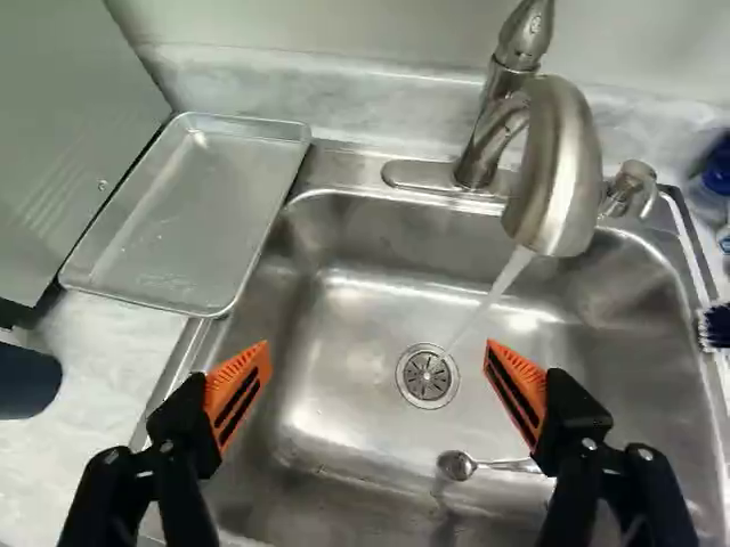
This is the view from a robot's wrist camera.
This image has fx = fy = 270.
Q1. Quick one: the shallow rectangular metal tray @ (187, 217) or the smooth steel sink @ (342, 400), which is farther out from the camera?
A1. smooth steel sink

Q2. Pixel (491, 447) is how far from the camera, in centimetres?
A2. 45.1

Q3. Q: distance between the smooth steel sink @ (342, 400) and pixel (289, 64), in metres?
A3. 0.533

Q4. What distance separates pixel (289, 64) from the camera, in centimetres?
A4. 38.6

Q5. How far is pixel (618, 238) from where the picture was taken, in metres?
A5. 0.371

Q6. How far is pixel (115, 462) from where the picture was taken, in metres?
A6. 0.098

